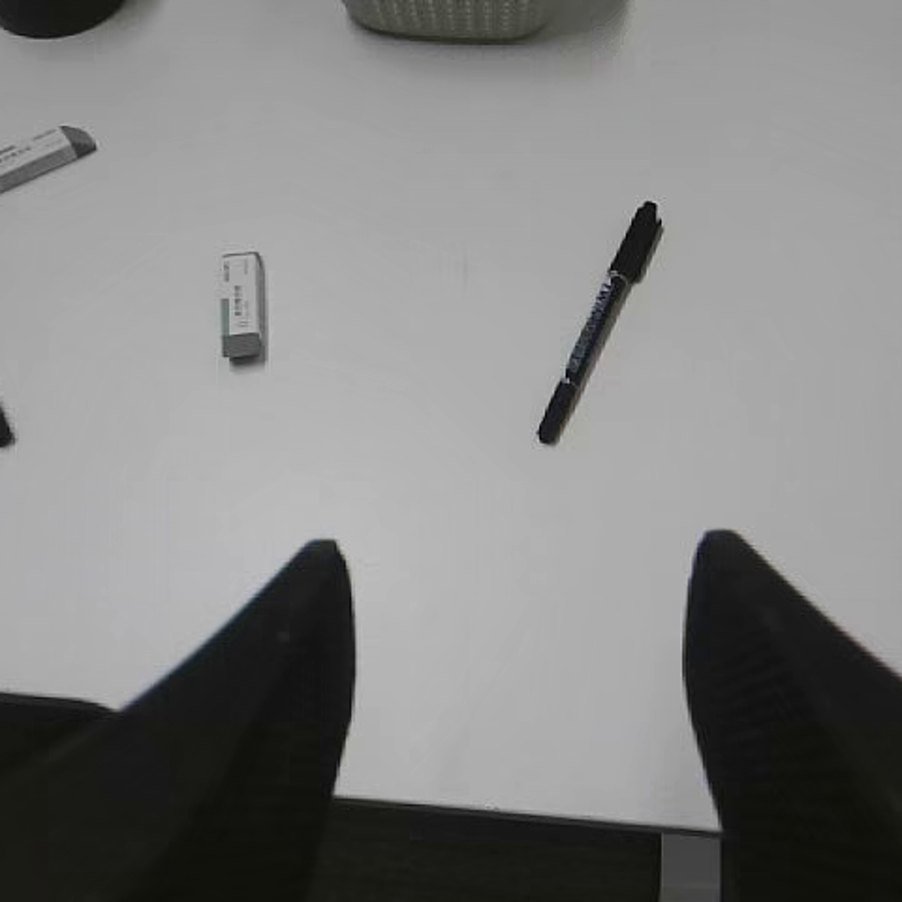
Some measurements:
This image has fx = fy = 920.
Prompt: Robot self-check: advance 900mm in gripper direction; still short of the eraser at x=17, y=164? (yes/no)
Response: no

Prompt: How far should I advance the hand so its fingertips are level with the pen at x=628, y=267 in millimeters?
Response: 304mm

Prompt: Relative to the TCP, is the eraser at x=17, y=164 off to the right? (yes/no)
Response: no

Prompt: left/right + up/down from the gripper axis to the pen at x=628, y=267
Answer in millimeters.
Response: right by 52mm; down by 38mm

